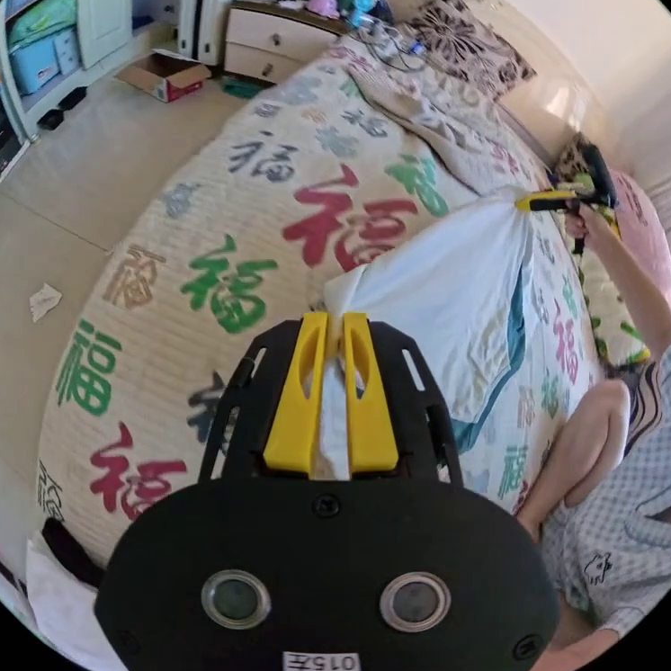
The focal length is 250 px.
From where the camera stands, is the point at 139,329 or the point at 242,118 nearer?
the point at 139,329

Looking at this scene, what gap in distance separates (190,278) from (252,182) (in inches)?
7.34

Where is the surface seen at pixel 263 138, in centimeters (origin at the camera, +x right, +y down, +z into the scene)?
(-13.5, -35.9, 36.3)

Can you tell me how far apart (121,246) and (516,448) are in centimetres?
78.3

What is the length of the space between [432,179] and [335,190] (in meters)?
0.28

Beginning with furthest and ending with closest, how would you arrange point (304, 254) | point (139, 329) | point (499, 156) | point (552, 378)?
point (499, 156) > point (552, 378) > point (304, 254) > point (139, 329)

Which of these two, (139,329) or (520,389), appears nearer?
(139,329)

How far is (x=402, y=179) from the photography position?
44.5 centimetres

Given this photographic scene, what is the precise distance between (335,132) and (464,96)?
0.83 m

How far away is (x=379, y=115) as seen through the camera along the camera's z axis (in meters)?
0.50

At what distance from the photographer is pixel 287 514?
48 millimetres

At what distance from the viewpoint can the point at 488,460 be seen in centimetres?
38.7

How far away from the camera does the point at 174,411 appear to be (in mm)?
252

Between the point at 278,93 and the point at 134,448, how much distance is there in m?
0.73

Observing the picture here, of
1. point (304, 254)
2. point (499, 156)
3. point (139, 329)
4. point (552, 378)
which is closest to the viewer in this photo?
point (139, 329)

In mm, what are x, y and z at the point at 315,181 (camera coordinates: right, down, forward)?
(-35, -262, 380)

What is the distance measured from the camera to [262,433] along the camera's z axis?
7.0cm

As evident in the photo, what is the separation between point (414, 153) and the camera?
483 mm

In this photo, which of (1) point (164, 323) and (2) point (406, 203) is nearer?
(1) point (164, 323)

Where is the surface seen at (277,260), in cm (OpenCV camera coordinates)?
(-8.0, -10.2, 33.1)

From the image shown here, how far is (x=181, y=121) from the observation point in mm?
800

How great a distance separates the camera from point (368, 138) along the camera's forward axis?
1.479ft

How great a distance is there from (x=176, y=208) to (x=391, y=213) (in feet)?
1.18
